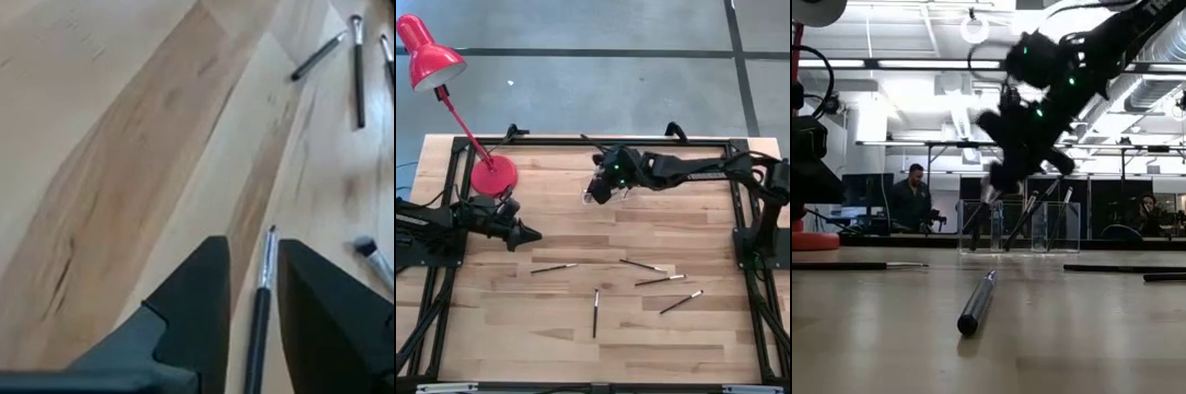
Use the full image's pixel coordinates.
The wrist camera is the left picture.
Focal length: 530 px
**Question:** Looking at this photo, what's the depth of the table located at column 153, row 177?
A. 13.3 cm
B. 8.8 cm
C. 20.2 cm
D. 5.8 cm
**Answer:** C

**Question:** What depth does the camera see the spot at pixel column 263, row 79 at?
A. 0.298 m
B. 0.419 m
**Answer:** A

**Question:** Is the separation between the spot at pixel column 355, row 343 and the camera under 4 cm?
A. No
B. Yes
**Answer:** A

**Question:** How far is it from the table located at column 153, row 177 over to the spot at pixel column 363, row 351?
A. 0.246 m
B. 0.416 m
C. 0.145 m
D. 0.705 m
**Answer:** C

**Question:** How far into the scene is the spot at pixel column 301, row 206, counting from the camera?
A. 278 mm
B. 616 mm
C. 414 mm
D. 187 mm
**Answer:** A

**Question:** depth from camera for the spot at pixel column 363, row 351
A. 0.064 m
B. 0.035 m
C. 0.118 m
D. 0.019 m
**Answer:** A

